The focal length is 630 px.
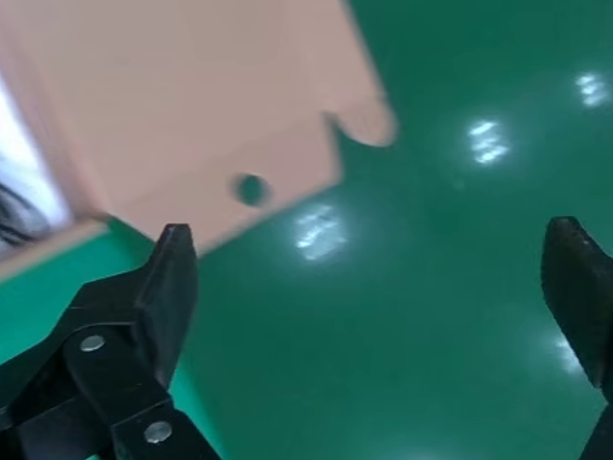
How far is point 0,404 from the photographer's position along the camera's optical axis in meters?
0.097

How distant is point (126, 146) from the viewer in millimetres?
367

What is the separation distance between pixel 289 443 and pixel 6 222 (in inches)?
8.85

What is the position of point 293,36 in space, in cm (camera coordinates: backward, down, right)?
(-45.0, -13.9, -0.9)

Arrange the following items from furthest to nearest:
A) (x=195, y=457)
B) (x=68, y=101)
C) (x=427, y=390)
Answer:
(x=427, y=390)
(x=68, y=101)
(x=195, y=457)

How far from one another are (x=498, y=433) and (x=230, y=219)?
1.020 ft

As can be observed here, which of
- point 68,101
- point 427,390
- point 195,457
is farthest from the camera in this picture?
point 427,390

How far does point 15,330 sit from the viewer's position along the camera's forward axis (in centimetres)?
32.2

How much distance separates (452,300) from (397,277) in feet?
0.211

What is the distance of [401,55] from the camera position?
520mm

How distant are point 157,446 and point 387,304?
40.2 cm

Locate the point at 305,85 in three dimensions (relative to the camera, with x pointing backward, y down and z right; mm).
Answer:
(-450, -104, -1)

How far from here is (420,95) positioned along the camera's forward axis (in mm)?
527

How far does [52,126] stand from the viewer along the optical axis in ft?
1.181

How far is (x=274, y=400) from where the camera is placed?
416mm

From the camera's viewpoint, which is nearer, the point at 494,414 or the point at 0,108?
the point at 0,108

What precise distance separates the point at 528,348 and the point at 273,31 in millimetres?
365

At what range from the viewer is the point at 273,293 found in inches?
16.65

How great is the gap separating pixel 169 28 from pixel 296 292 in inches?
7.49

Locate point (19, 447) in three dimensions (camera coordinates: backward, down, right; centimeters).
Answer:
(-9.9, 3.4, -4.4)

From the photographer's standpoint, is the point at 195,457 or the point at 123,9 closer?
the point at 195,457

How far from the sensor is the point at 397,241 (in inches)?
19.39

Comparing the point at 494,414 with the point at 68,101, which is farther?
the point at 494,414
